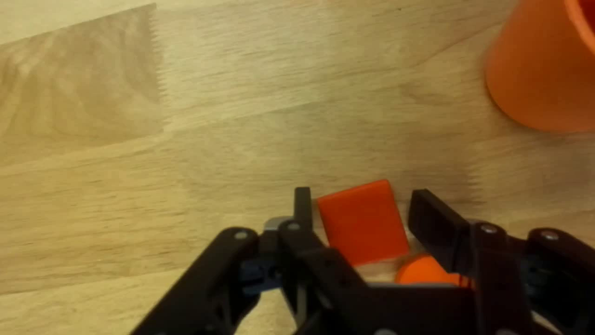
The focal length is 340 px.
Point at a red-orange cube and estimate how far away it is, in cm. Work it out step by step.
Location: (365, 225)
Edges: (351, 188), (374, 262)
Apparent size = √((374 − 351)² + (262 − 188)²) = 77 px
True size ≈ 3.3 cm
Depth = focal length × true size ÷ apparent size = 340 × 3.3 ÷ 77 = 14.6 cm
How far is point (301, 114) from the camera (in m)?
0.180
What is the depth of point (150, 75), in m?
0.195
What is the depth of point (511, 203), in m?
0.162
